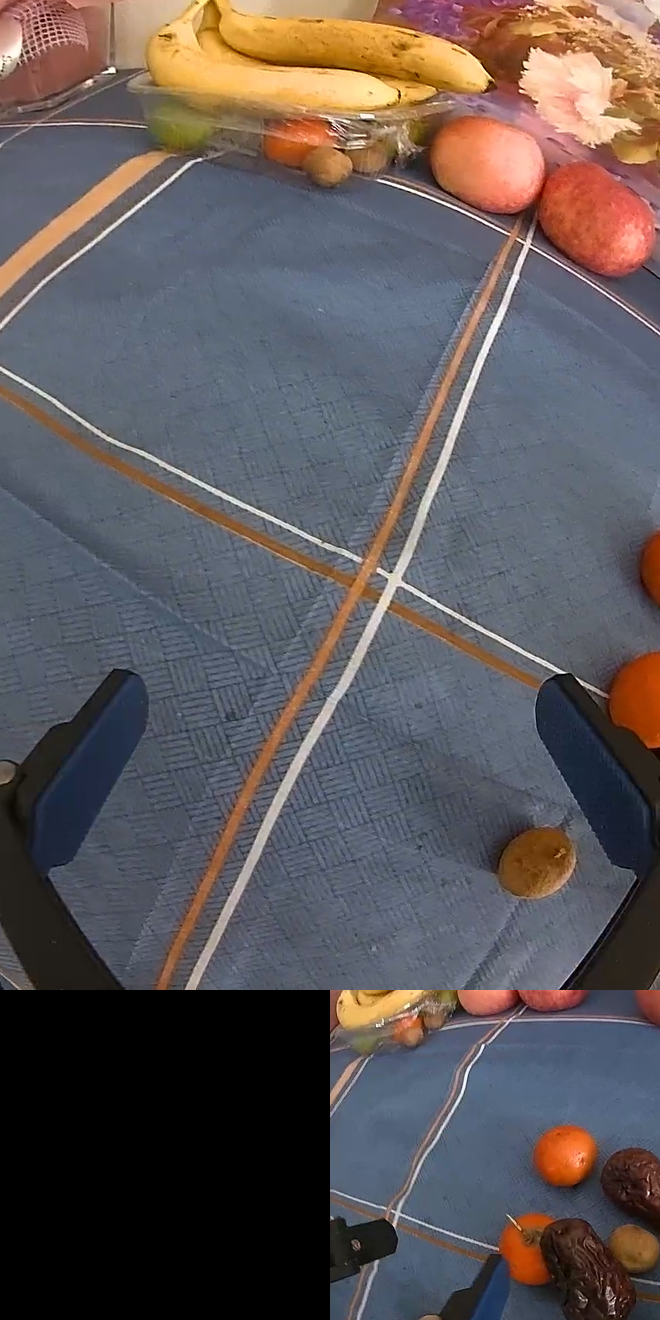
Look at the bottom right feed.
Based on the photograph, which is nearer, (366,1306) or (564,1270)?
(564,1270)

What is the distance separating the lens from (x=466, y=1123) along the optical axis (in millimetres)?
246

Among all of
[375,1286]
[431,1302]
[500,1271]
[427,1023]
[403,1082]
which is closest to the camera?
[500,1271]

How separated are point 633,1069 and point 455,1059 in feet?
0.563

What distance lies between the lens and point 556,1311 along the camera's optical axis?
0.474 feet

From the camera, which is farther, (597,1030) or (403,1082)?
(403,1082)

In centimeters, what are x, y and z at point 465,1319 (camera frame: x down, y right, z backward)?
(4.4, -1.1, -7.8)

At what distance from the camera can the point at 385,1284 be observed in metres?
0.194

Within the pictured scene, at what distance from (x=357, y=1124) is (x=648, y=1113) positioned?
278 millimetres

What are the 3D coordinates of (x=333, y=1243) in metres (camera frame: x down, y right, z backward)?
(0.031, -0.064, -0.108)

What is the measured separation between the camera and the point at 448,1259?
0.611 ft

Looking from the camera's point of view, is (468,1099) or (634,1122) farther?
(468,1099)

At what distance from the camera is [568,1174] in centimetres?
16.7

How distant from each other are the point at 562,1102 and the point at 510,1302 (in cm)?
13.6

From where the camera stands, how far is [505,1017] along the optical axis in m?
0.326

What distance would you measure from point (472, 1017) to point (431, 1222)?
254 millimetres

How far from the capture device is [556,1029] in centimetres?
27.7

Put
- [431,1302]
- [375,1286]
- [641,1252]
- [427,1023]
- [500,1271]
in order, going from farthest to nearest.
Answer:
1. [427,1023]
2. [375,1286]
3. [431,1302]
4. [641,1252]
5. [500,1271]

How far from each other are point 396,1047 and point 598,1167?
307 millimetres

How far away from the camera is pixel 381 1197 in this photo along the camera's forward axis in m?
0.239

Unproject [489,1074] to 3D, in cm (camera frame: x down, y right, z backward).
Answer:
(-6.8, -0.7, -26.9)

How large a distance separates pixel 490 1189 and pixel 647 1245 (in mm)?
105

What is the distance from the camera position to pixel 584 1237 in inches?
4.63
